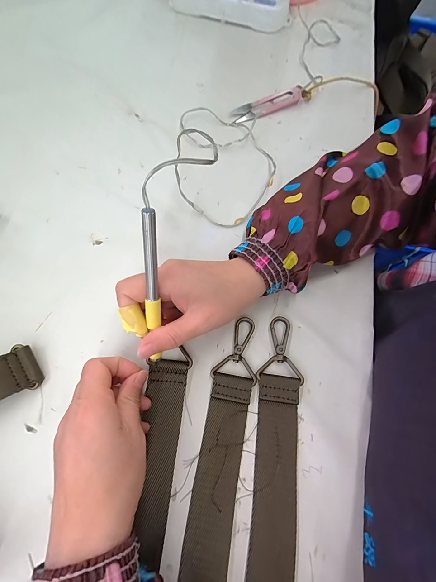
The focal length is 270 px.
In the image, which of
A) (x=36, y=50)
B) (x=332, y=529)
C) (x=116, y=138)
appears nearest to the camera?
(x=332, y=529)

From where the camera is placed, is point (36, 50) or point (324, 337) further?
point (36, 50)

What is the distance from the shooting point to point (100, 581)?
0.138m

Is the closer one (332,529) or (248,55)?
(332,529)

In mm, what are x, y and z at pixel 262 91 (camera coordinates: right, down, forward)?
(65, -292, 390)

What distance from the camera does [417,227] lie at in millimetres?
255

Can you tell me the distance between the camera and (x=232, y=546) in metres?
0.208

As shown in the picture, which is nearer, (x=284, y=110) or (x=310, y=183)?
(x=310, y=183)

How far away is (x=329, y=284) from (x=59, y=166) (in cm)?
34.9

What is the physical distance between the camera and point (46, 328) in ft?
0.862

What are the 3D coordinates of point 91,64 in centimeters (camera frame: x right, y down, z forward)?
(-18.7, -33.5, 39.3)

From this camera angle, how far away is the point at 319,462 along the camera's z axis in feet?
0.749

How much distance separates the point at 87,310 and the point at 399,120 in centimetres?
35.3

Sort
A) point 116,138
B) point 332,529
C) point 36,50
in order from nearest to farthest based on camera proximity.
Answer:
point 332,529, point 116,138, point 36,50

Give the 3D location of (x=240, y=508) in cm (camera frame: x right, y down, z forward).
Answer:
(1.9, 17.7, 21.7)

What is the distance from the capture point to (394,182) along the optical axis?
229 millimetres

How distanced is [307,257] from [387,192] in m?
0.090

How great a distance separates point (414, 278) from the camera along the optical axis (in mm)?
259

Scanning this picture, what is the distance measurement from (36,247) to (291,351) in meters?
0.293

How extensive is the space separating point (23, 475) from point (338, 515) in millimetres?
260

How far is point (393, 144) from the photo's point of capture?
243 mm

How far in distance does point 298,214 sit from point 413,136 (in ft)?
0.397

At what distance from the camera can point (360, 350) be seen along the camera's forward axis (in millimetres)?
261
